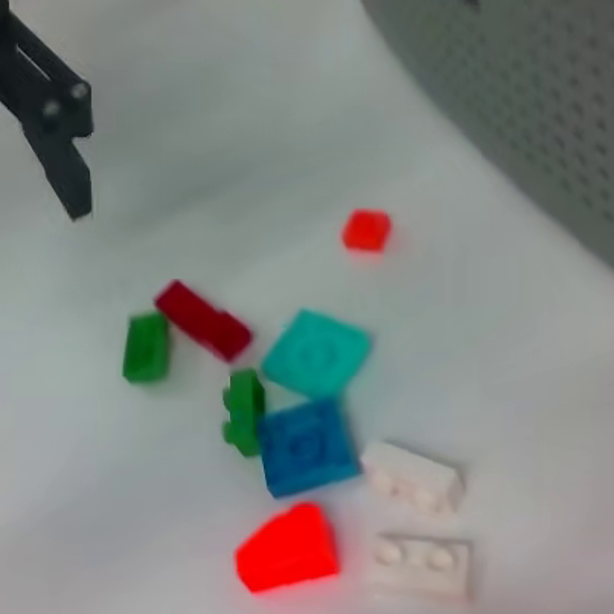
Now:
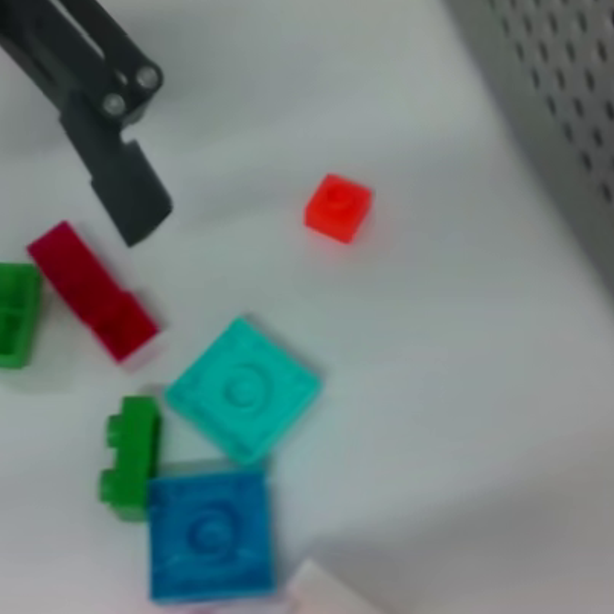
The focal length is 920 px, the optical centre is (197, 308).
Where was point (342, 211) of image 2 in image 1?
[369, 232]
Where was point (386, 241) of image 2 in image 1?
[405, 244]
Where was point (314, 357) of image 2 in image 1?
[365, 328]
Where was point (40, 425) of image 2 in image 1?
[179, 413]
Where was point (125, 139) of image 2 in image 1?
[212, 226]
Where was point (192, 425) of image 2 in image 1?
[283, 384]
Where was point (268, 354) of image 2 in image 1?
[328, 328]
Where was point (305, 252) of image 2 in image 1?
[348, 264]
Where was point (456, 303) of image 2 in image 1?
[462, 271]
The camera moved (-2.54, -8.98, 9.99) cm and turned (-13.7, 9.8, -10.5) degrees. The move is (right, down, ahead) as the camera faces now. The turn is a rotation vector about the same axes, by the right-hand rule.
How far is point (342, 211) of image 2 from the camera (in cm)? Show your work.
Match in image 1: (369, 232)
Lens distortion: small
With the camera's turn undone = (369, 232) rotated by (13.7, -9.8, 10.5) degrees = (246, 26)
Parallax in y = 26 - 211 = -185 px
Pixels from centre = 26 - 308 = -282 px
Depth = (focal length * move down - pixels from centre * move ahead) / parallax = (920 * (-8.98) - (-282) * 9.99) / (-185) = (-8261.6 - (-2817.18)) / (-185) = -5444.42 / (-185) = 29.4 cm
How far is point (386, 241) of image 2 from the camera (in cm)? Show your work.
Match in image 1: (405, 244)
Lens distortion: small
With the camera's turn undone = (405, 244) rotated by (13.7, -9.8, 10.5) degrees = (278, 46)
Parallax in y = 46 - 241 = -195 px
Pixels from centre = 46 - 308 = -262 px
Depth = (focal length * move down - pixels from centre * move ahead) / parallax = (920 * (-8.98) - (-262) * 9.99) / (-195) = (-8261.6 - (-2617.38)) / (-195) = -5644.22 / (-195) = 28.9 cm
